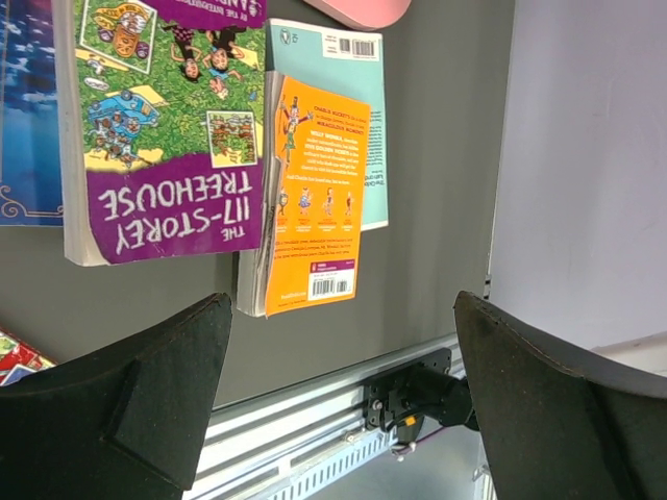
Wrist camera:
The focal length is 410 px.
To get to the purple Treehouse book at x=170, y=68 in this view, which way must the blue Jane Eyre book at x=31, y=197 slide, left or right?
right
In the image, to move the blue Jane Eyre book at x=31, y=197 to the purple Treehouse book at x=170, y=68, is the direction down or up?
up
